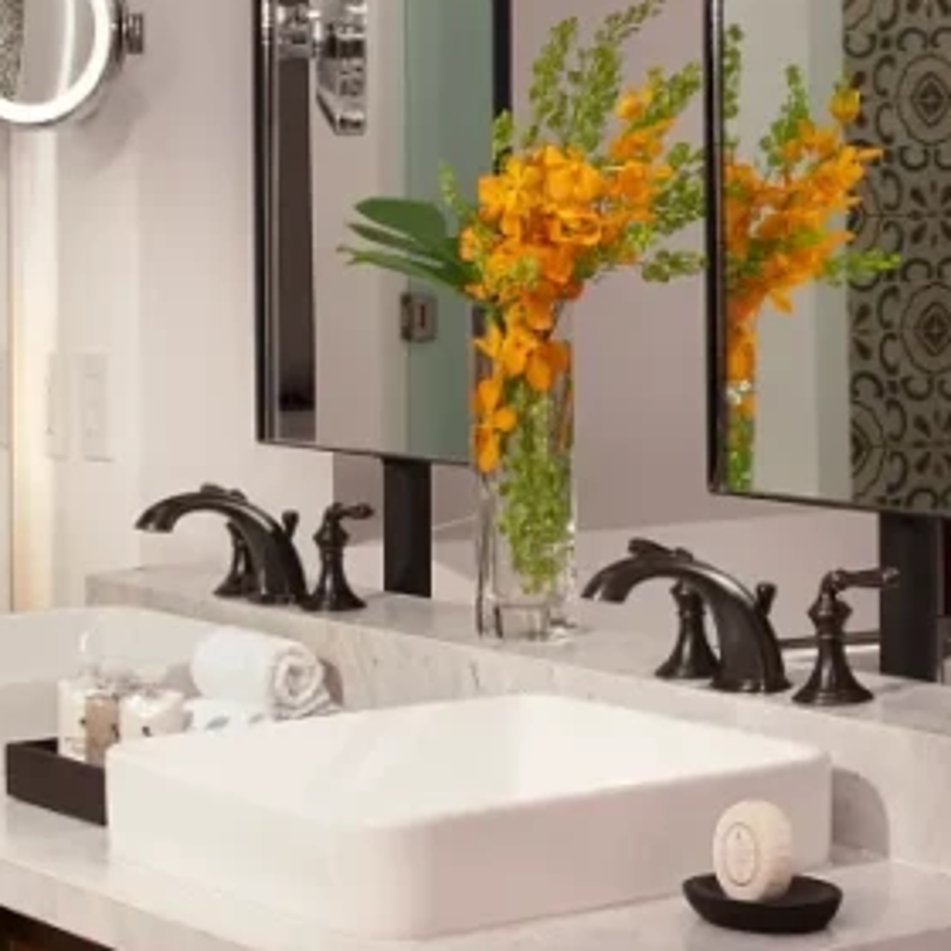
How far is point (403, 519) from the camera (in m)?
3.20
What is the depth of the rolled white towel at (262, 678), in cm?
277.1
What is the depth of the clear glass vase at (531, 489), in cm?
274.8
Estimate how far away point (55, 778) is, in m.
2.46
